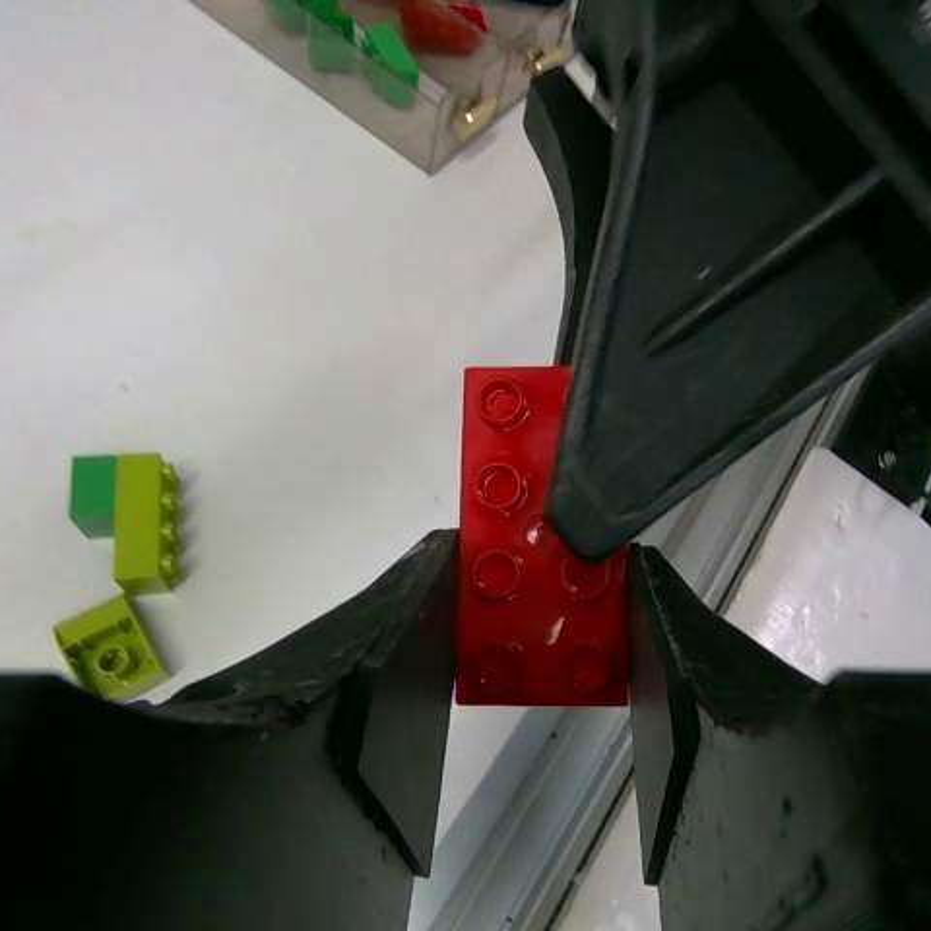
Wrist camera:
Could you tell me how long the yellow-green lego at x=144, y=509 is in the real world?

0.067 meters

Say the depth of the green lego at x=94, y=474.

0.360 meters

